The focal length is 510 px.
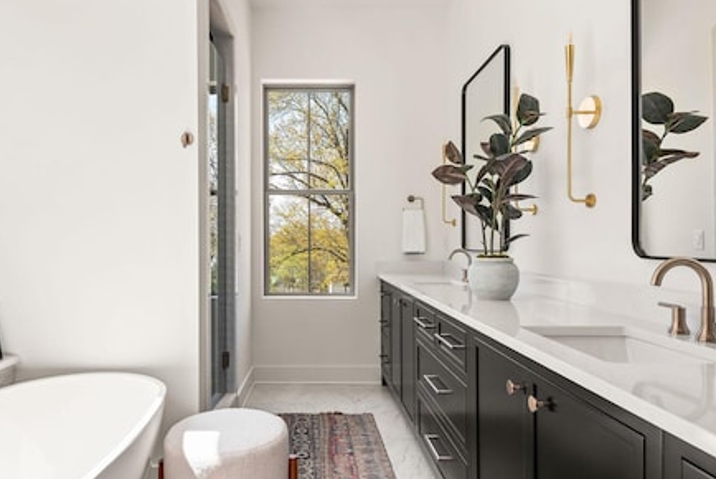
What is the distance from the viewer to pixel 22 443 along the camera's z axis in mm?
1772

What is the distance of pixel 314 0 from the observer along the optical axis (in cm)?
385

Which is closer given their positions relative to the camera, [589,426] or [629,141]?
[589,426]

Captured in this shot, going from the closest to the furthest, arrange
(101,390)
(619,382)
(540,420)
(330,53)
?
(619,382)
(540,420)
(101,390)
(330,53)

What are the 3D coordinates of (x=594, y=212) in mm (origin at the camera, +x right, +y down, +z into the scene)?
(887, -103, 2045)

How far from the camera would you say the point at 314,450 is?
107 inches

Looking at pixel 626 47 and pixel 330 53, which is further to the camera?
pixel 330 53

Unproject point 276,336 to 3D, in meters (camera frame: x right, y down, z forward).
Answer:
(-0.64, 0.75, 3.94)

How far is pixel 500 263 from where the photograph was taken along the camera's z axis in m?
2.26

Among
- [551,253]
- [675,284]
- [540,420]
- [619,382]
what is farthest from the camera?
[551,253]

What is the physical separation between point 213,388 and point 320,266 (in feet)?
4.77

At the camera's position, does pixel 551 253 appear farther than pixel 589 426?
Yes

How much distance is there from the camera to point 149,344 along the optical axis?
6.97 ft

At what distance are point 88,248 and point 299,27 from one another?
8.53 ft

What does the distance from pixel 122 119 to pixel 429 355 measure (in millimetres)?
1711

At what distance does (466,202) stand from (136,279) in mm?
1516

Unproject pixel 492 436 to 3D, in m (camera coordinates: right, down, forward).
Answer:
(0.40, 0.60, 1.61)

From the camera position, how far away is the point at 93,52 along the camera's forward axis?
2.10 m

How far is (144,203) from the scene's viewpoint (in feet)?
6.94

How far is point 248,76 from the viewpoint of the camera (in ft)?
12.3

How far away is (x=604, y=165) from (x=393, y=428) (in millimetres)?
1907

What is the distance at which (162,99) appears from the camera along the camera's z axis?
6.94ft

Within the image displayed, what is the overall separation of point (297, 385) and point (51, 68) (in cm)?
272
